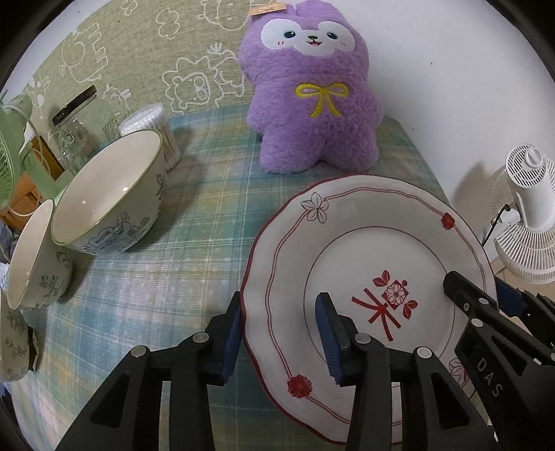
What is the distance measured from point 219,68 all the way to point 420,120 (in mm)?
336

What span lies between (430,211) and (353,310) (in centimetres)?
9.6

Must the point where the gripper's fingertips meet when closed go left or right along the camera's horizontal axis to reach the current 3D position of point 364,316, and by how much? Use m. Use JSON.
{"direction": "right", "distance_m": 0.053}

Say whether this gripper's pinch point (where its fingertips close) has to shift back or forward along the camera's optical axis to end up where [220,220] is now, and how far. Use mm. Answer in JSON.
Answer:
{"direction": "forward", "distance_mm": 43}

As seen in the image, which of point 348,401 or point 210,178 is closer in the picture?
point 348,401

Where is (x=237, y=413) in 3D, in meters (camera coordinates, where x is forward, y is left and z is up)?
(0.099, 0.026, -0.107)

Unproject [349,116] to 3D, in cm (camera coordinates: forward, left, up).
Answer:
(15.0, -5.8, 10.6)

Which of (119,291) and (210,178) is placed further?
(210,178)

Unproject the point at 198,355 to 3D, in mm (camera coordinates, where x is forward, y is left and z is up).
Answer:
(67, 30, -42)

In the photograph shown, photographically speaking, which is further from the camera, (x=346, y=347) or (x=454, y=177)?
(x=454, y=177)

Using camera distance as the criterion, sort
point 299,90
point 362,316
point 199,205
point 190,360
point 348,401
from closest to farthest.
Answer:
point 190,360, point 348,401, point 362,316, point 299,90, point 199,205

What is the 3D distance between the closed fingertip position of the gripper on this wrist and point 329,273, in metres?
0.036

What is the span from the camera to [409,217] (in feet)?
0.462

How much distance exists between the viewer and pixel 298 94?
0.144 metres

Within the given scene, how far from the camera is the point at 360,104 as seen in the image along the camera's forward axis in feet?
0.485

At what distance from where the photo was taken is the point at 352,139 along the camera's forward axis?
0.165 meters

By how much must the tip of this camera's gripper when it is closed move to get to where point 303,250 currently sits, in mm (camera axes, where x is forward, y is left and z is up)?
(2, -15, 29)

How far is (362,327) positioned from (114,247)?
0.180 m

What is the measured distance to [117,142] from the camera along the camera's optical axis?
149 millimetres

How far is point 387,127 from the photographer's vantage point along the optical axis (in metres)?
0.242

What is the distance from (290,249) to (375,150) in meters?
0.142

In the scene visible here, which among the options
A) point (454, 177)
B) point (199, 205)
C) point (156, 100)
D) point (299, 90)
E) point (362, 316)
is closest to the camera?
point (362, 316)

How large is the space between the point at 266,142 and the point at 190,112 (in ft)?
0.650

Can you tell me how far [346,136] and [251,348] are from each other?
0.173 m

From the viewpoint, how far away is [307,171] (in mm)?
195

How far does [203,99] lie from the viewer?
0.848 feet

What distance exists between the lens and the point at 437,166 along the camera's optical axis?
34.7 cm
